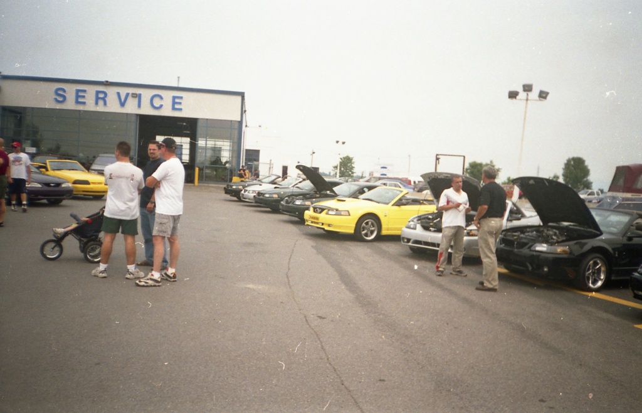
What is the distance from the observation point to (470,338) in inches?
201

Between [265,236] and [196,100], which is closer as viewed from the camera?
[265,236]

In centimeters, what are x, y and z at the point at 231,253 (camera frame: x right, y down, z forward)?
(-169, 88, 944)

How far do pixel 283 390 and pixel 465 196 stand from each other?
20.2ft

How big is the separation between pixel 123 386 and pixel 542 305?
5563 mm

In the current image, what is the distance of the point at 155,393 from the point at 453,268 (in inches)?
255

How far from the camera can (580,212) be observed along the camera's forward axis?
8.14 meters

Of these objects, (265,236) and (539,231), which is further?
(265,236)

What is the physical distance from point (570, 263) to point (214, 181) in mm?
32580

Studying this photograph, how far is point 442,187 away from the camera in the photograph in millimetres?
10039

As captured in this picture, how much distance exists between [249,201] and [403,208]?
10642 millimetres

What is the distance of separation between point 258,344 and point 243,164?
45.2 metres

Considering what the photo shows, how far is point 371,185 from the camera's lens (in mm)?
15594

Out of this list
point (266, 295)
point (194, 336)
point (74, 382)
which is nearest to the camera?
point (74, 382)

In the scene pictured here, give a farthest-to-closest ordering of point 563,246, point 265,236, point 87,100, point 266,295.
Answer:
point 87,100
point 265,236
point 563,246
point 266,295

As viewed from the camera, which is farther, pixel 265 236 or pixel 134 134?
pixel 134 134

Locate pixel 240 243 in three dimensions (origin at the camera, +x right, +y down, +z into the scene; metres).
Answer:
(-1.72, 0.80, 10.69)

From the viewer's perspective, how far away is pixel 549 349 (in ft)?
16.2

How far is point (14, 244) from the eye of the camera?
8.71 meters

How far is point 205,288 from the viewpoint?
21.7 feet

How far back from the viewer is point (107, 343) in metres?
4.36

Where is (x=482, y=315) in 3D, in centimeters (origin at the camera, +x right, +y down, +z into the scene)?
(197, 133, 609)

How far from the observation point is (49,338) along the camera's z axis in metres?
4.40
